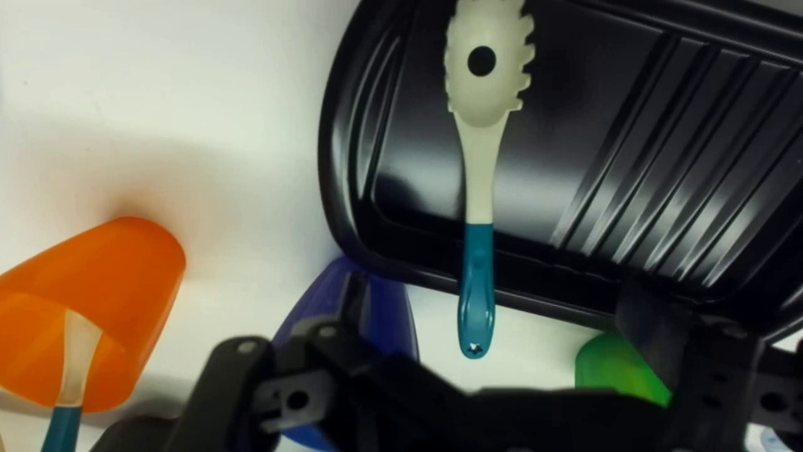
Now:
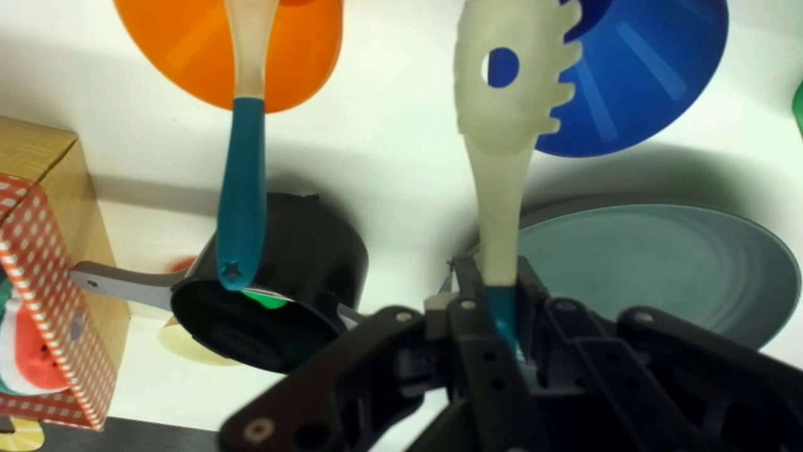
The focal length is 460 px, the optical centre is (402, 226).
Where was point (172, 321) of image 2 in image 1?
out of view
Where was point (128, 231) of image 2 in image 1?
[17, 433]
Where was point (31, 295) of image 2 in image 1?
out of view
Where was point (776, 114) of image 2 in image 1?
[564, 373]
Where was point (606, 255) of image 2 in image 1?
out of view
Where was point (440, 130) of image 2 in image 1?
hidden
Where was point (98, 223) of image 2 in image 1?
out of view
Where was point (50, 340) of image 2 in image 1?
out of view
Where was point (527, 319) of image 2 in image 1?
on the gripper
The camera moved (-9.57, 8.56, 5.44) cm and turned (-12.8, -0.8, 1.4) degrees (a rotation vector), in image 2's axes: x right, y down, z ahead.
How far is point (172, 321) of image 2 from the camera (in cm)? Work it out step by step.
In image 1: out of view, so can't triangulate
Estimated depth ≈ 38.2 cm
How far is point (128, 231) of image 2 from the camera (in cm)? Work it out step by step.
In image 1: (17, 433)
Lens distortion: small
Without the rotation = (17, 433) rotated by (12.8, 0.8, -1.4) degrees = (58, 326)
Disparity in y = 326 − 231 = 95 px
Pixels from centre = 326 − 226 = 100 px
Depth = (focal length × move down − pixels from centre × move ahead) ÷ disparity = (460 × 8.56 − 100 × 5.44) ÷ 95 = (3937.6 − 544) ÷ 95 = 3393.6 ÷ 95 = 35.7 cm
